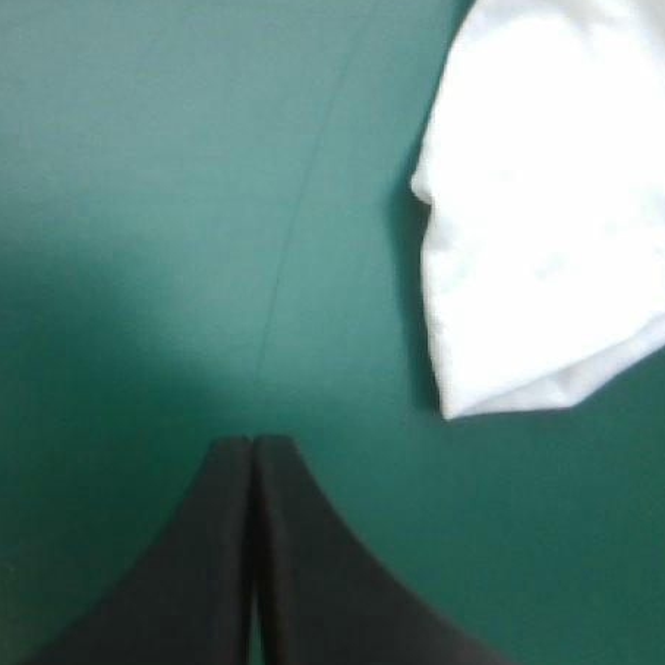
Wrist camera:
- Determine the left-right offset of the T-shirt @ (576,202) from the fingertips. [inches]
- Estimate: 3.1 inches to the right.
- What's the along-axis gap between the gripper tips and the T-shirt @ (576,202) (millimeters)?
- 71 millimeters.
